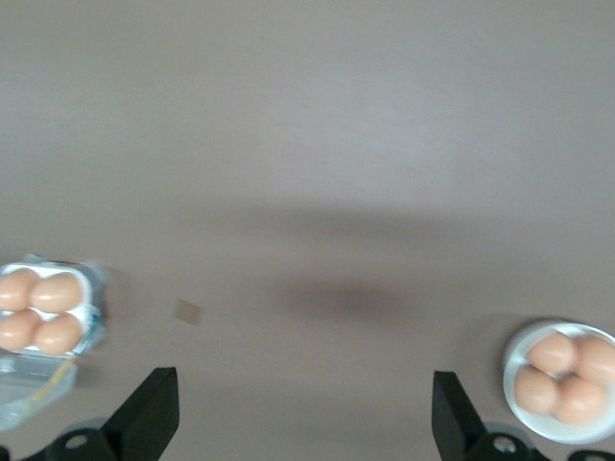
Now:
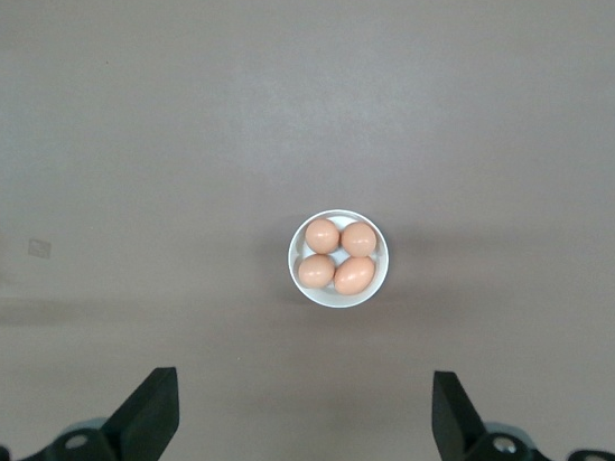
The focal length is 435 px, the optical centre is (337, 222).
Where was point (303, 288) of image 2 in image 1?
[517, 409]
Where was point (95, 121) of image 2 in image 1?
[279, 174]
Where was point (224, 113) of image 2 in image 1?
[437, 184]
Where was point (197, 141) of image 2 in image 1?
[399, 212]
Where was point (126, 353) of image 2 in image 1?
[271, 442]
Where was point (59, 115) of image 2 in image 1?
[237, 162]
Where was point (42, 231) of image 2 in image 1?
[194, 291]
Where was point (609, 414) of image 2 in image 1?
out of view
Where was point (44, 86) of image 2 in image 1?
[224, 126]
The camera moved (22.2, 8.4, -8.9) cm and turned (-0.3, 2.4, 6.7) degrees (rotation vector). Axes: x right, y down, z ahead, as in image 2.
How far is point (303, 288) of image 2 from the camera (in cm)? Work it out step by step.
In image 1: (517, 409)
Lens distortion: small
Corrected for the turn = (517, 409) rotated by (0.3, -2.4, -6.7) degrees = (516, 382)
Disparity in x = 516 − 303 = 213 px
Pixels from centre = 516 − 337 = 179 px
Depth = (focal length × move right − pixels from centre × move ahead) / disparity = (435 × 22.2 − 179 × (-8.9)) / 213 = (9657 − (-1593.1)) / 213 = 11250.1 / 213 = 52.8 cm
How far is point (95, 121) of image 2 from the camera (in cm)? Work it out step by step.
In image 1: (279, 174)
Lens distortion: small
Corrected for the turn = (279, 174) rotated by (0.3, -2.4, -6.7) degrees = (255, 180)
Disparity in x = 255 − 95 = 160 px
Pixels from centre = 255 − 337 = -82 px
Depth = (focal length × move right − pixels from centre × move ahead) / disparity = (435 × 22.2 − (-82) × (-8.9)) / 160 = (9657 − 729.8) / 160 = 8927.2 / 160 = 55.8 cm
